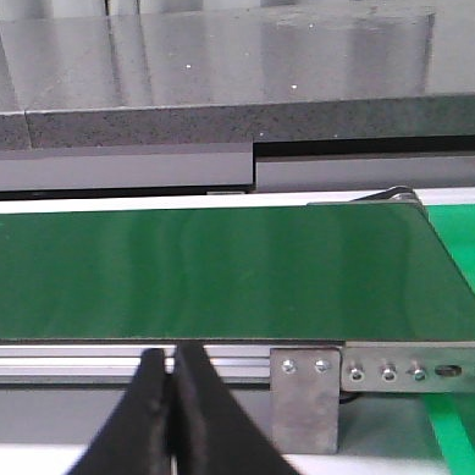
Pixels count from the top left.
Which way is the metal bracket at <305, 374>, left or right of the gripper jaws? Answer in a sentence. Answer: From the hand's current position, the metal bracket at <305, 374> is to the right.
find the forward offset of the metal bracket at <305, 374> from the fingertips along the tool axis
Answer in inches. Answer in a sentence. Answer: For the fingertips to be even with the metal bracket at <305, 374>, the arm must advance 6.1 in.
